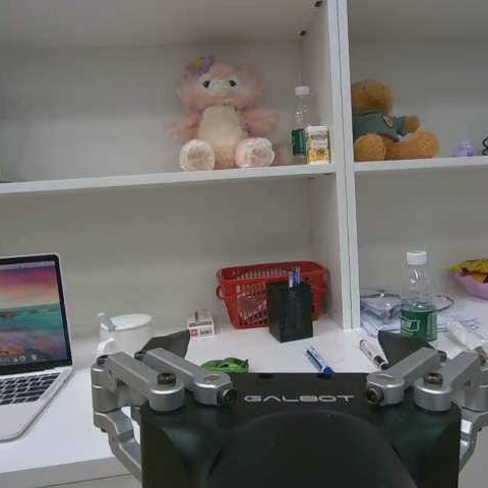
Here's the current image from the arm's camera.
the black pen holder at <289, 304> how wide
[centimeters] -> 8.9
